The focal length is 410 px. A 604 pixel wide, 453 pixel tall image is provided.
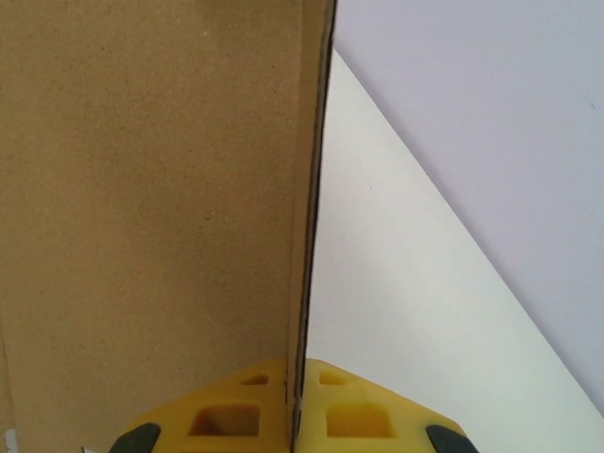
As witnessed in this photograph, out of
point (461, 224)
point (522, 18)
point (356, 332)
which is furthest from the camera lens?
point (461, 224)

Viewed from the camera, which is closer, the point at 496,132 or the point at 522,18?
the point at 522,18

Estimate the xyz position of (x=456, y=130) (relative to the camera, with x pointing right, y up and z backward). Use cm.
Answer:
(17.5, 10.9, -46.6)

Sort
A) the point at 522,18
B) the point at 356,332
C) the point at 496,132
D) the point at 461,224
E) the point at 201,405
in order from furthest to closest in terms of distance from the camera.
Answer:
the point at 461,224
the point at 496,132
the point at 522,18
the point at 356,332
the point at 201,405

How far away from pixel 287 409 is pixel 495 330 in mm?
433

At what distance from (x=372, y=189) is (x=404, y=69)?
15.8 centimetres

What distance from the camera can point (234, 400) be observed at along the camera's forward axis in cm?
7.2

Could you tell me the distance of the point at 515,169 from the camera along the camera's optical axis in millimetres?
442

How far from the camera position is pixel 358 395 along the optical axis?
73 mm

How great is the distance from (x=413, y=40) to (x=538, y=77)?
137 millimetres

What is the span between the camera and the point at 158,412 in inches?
2.65

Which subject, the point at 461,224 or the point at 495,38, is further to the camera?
the point at 461,224

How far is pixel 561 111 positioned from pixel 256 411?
1.433ft

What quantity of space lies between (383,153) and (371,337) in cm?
22.3

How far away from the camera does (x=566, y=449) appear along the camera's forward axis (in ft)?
1.362

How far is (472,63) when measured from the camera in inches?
16.88

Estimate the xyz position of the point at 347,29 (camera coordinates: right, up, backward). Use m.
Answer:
(0.056, 0.242, -0.504)

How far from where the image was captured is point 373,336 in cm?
34.2

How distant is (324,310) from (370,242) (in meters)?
0.097

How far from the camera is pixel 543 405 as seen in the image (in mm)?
426

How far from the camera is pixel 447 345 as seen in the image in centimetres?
38.7

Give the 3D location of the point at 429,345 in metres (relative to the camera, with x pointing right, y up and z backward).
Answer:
(0.116, -0.109, -0.373)
